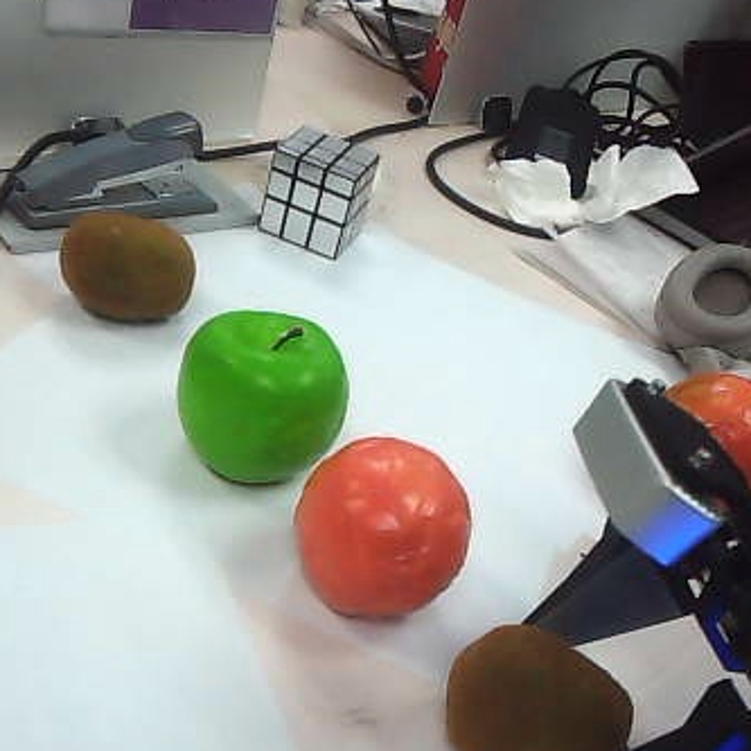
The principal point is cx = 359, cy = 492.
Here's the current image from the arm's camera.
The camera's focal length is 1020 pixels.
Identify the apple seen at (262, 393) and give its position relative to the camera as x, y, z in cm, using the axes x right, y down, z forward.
(-4.3, -4.3, 44.9)
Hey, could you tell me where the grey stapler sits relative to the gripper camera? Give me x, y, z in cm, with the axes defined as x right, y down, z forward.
(-14.0, -19.9, 63.1)
